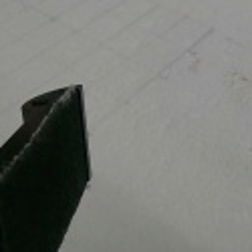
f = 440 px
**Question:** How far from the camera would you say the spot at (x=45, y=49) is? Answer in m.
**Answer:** 0.238 m

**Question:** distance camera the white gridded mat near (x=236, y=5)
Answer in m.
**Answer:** 0.250 m

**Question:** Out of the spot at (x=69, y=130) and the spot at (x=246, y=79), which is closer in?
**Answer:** The spot at (x=69, y=130)

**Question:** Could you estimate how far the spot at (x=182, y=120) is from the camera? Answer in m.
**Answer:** 0.195 m

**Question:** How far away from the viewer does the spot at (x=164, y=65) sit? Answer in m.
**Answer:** 0.220 m

